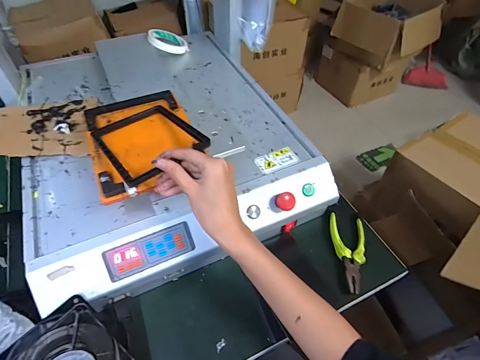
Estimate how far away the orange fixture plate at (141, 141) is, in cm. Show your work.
Opposite edges: (93, 169), (210, 140)
Real span across the line of sight ≈ 18.4 cm
Apparent span = √((210 - 93)² + (169 - 140)²) = 121 px
Focal length ≈ 300 px
Depth = focal length · real span / apparent span = 300 · 18.4 / 121 = 45.6 cm
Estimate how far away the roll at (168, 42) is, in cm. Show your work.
Opposite edges: (147, 35), (188, 48)
Real span across the line of sight ≈ 10.6 cm
Apparent span = √((188 - 147)² + (48 - 35)²) = 43 px
Depth = focal length · real span / apparent span = 300 · 10.6 / 43 = 74.0 cm
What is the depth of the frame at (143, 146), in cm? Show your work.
Opposite edges: (114, 170), (193, 127)
Real span across the line of sight ≈ 12.7 cm
Apparent span = √((193 - 114)² + (170 - 127)²) = 90 px
Depth = focal length · real span / apparent span = 300 · 12.7 / 90 = 42.3 cm
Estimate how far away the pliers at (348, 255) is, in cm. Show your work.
Opposite edges: (331, 212), (357, 294)
Real span across the line of sight ≈ 14.5 cm
Apparent span = √((357 - 331)² + (294 - 212)²) = 86 px
Depth = focal length · real span / apparent span = 300 · 14.5 / 86 = 50.6 cm
